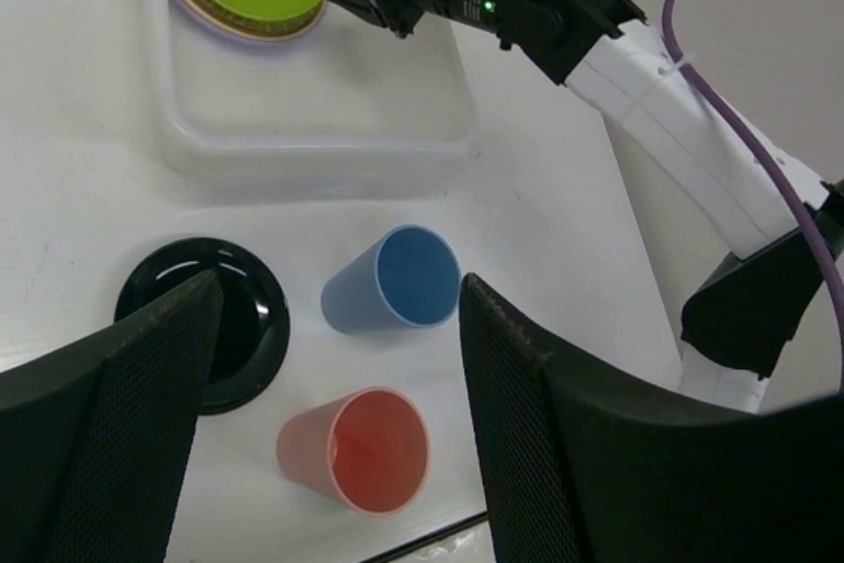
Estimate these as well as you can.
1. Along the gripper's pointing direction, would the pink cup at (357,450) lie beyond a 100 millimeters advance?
No.
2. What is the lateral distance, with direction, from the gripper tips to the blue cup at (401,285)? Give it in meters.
Right 0.043 meters.
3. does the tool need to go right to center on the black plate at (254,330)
No.
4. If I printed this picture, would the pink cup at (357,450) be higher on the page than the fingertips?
No.
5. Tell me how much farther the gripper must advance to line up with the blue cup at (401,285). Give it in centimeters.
22.0 centimeters.
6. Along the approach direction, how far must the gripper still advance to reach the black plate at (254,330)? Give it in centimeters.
17.2 centimeters.
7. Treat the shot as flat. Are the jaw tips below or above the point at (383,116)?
Below.
